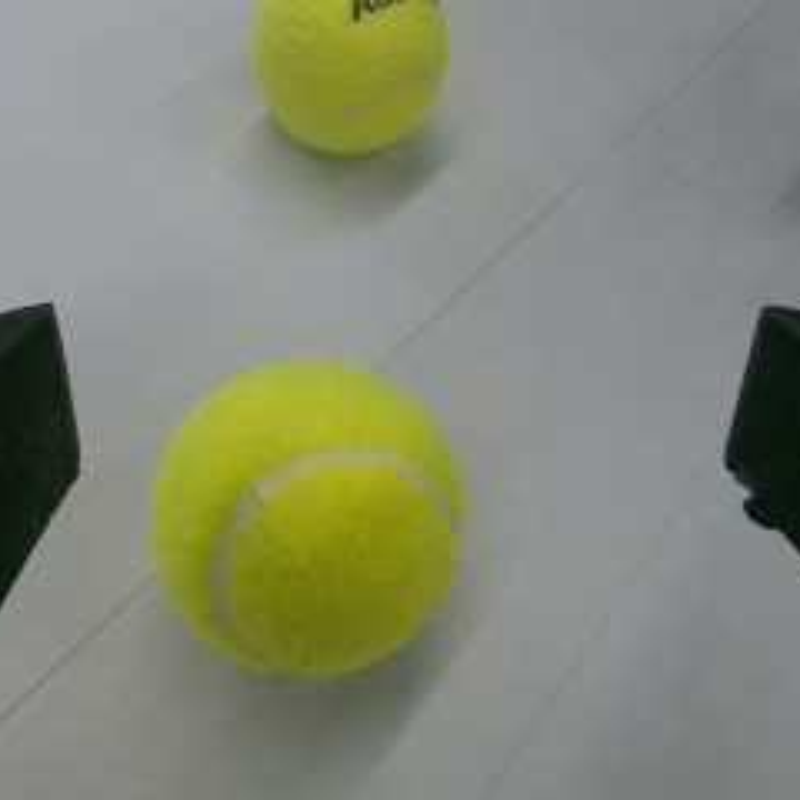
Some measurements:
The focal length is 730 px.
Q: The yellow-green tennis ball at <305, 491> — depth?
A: 129 mm.
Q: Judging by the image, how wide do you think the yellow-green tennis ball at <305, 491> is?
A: 59 mm.
